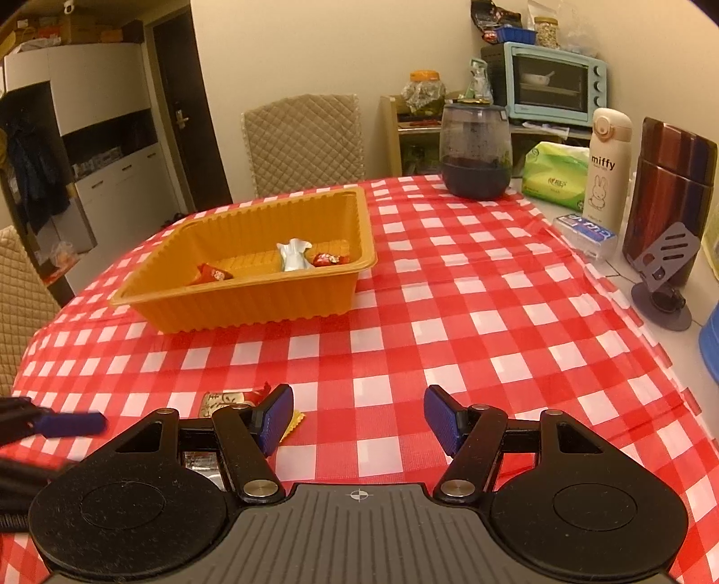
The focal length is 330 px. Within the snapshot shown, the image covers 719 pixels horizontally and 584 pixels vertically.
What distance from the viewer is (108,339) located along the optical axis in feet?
1.09

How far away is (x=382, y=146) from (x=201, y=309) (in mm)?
1230

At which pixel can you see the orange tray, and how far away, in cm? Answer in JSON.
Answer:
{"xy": [252, 288], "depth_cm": 27.5}

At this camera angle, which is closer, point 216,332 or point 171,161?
point 216,332

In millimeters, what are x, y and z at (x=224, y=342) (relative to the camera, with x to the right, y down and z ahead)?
(-129, 31, 305)

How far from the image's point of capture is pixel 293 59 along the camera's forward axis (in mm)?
1061

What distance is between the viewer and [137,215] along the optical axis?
221.5 centimetres

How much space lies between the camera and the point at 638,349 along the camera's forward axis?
0.727 feet

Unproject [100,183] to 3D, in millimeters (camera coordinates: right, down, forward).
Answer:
(-1852, -911, 1743)

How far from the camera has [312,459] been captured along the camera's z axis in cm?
20.3

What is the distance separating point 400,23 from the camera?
3.175ft

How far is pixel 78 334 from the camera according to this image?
35.0 cm

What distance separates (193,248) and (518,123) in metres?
1.10

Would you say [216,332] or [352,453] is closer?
[352,453]

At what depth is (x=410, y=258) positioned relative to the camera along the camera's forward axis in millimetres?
382

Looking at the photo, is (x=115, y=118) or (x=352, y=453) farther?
(x=115, y=118)

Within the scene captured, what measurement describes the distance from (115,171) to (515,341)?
2.79 meters

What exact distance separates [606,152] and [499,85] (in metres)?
0.87
